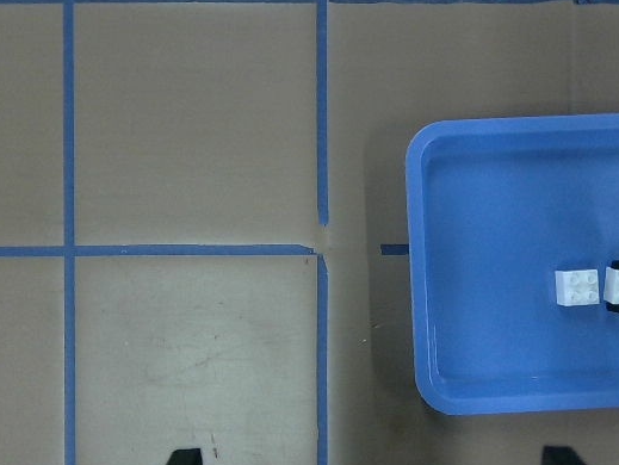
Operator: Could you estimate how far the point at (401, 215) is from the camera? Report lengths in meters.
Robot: 0.526 meters.
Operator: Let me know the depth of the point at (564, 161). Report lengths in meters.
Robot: 0.522 meters.
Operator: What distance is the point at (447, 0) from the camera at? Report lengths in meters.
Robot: 0.533 meters.
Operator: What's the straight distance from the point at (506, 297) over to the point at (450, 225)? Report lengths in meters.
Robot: 0.087 meters.
